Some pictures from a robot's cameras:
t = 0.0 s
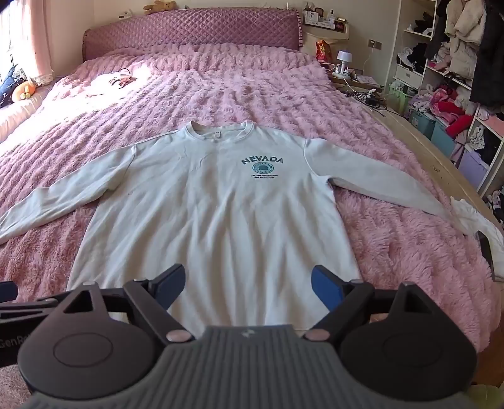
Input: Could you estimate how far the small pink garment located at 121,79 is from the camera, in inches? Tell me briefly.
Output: Approximately 45.5 inches.
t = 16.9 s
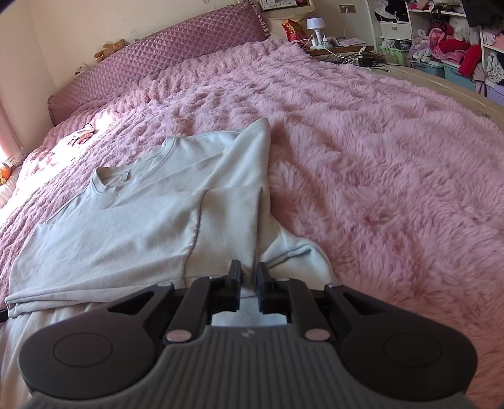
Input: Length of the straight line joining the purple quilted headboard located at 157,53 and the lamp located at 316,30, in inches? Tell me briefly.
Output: I'd say 45.8 inches.
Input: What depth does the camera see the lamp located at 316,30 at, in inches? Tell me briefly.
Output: Somewhere near 38.7 inches.
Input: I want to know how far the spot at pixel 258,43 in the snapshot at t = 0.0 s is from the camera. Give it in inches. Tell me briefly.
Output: About 63.2 inches.
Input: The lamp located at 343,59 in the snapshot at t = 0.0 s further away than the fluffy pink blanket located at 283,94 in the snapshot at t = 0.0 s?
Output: Yep
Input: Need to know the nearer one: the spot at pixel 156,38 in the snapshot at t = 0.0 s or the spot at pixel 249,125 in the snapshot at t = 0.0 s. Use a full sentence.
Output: The spot at pixel 249,125 in the snapshot at t = 0.0 s is closer.
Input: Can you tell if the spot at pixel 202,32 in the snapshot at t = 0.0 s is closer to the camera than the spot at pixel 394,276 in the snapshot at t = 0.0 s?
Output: Nope
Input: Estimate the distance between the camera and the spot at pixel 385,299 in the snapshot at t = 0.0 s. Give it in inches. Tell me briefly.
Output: I'd estimate 3.1 inches.
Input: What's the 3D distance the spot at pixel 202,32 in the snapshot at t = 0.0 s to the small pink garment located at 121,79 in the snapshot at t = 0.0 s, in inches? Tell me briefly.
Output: 33.9 inches or so.
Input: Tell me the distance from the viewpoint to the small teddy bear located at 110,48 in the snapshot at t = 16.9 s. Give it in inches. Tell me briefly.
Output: Close to 55.6 inches.
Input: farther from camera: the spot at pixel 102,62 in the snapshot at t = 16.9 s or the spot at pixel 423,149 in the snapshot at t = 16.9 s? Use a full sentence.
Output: The spot at pixel 102,62 in the snapshot at t = 16.9 s lies farther out.
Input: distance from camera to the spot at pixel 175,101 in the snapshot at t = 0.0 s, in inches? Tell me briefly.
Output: The depth is 34.7 inches.
